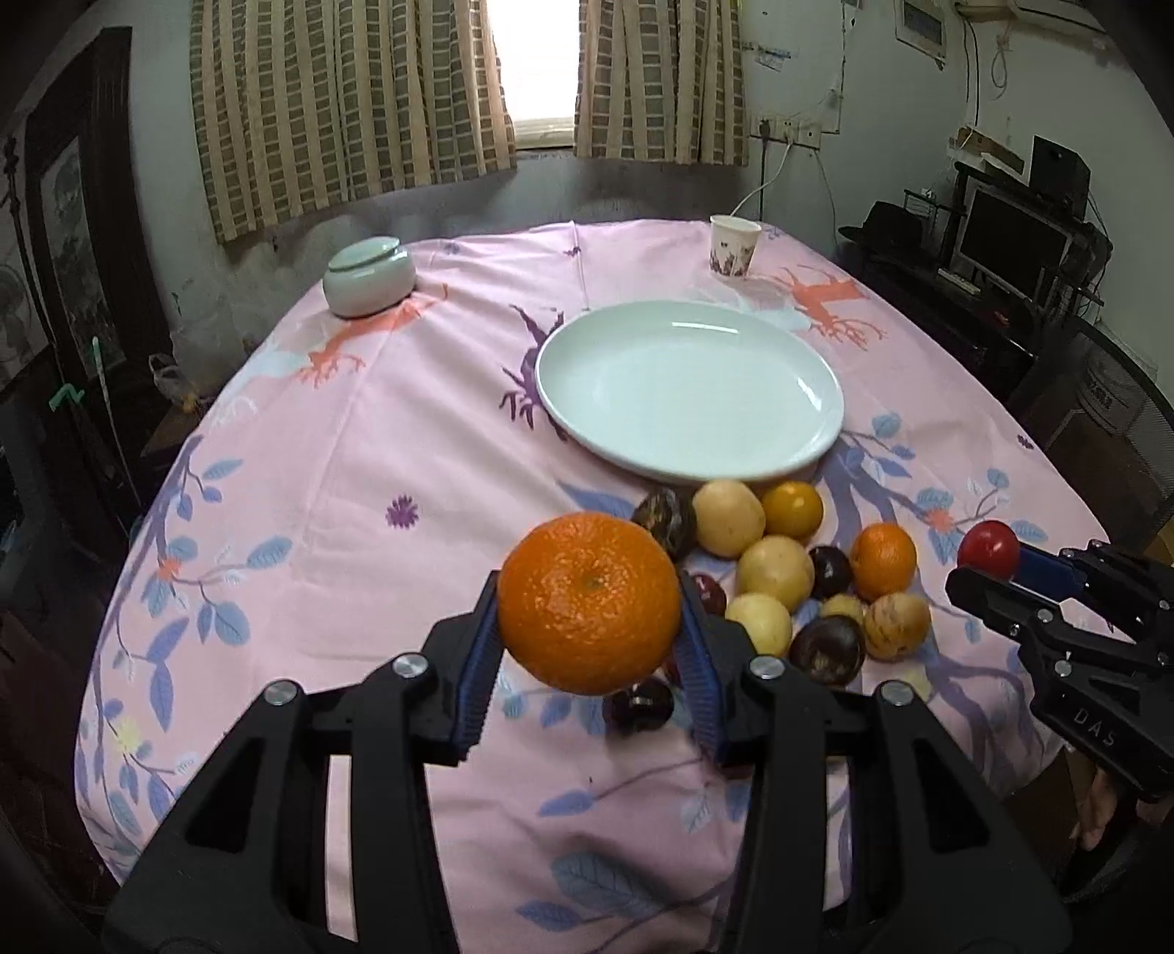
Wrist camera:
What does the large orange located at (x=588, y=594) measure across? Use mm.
Approximately 40 mm.
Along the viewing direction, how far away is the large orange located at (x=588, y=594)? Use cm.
Approximately 9.2 cm.
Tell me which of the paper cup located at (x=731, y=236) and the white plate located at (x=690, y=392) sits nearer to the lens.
The white plate.
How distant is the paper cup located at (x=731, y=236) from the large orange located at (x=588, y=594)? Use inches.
Approximately 22.3 in.
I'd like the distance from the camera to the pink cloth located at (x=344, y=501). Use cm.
Approximately 30.0 cm.
